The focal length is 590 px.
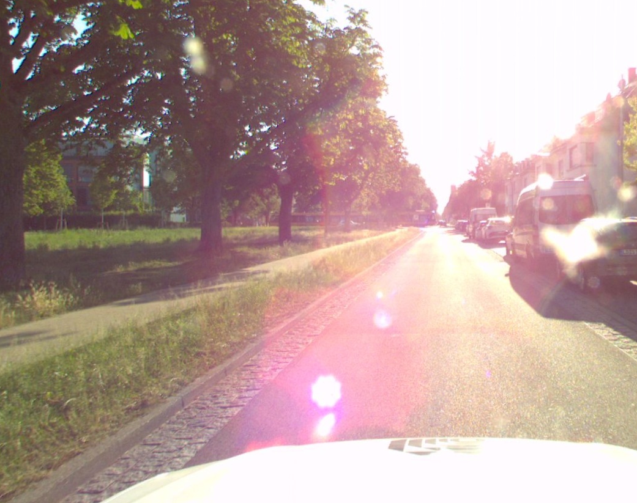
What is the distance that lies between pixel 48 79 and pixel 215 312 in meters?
6.03

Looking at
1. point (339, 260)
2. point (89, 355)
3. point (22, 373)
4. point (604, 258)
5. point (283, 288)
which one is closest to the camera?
point (22, 373)

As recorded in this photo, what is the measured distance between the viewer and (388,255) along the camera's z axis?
25.7 metres

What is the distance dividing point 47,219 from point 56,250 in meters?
63.2

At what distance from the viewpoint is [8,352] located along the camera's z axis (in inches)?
252

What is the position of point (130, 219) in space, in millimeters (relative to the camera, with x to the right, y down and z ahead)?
(-22384, -4207, 79752)

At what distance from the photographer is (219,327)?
836cm

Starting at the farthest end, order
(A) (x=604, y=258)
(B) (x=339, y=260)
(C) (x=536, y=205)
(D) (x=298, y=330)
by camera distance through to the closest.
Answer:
(B) (x=339, y=260), (C) (x=536, y=205), (A) (x=604, y=258), (D) (x=298, y=330)

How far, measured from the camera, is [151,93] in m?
20.2

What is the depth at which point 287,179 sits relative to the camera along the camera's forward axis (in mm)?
31936

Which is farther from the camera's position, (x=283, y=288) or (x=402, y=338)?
(x=283, y=288)

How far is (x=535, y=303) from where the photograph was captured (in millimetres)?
9972

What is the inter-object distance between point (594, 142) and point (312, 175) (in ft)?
62.7

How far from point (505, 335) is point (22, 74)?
1022 cm

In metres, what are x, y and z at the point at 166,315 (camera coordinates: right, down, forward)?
(-1.99, 0.85, 8.87)

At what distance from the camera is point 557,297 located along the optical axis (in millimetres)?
10784

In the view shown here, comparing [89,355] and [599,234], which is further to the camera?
[599,234]

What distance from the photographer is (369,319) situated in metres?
8.99

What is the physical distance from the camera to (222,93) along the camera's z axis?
1905 cm

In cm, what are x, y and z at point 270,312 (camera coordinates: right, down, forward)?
(-64, 92, 957)

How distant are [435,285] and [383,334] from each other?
578cm

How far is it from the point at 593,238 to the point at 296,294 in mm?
5782

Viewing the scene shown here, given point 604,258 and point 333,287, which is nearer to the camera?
point 604,258
